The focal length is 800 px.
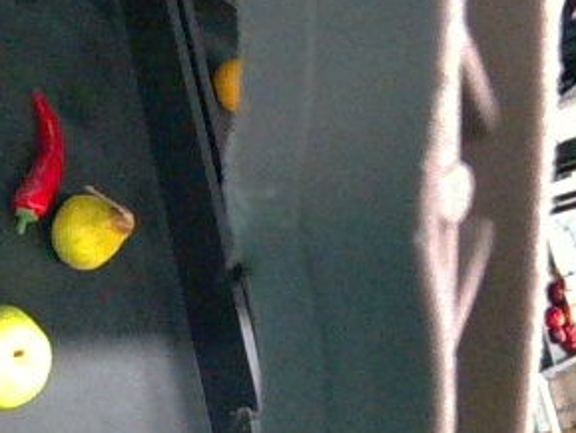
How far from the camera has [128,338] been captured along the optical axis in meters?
0.798

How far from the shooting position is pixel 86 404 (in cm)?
71.0

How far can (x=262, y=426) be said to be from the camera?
6.1cm

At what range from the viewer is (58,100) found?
2.686ft

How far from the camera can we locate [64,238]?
0.719 m

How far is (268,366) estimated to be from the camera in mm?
62

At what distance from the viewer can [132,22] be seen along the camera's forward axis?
0.999m
